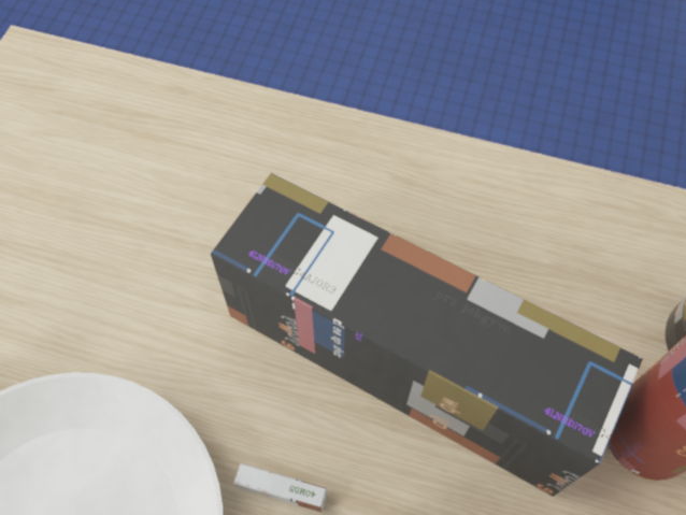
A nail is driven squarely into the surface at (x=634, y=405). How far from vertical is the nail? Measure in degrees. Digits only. 90
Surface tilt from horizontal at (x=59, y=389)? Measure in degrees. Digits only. 42
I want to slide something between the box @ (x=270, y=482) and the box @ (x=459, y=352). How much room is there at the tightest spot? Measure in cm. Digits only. 6
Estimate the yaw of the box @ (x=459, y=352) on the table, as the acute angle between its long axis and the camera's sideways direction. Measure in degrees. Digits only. 30
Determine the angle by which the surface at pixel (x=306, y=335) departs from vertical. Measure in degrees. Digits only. 0
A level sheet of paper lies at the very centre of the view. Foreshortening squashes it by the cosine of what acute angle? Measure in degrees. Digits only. 28
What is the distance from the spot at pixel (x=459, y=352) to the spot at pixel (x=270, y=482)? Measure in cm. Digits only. 13
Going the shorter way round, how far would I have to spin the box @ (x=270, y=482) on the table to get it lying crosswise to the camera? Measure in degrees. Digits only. 15
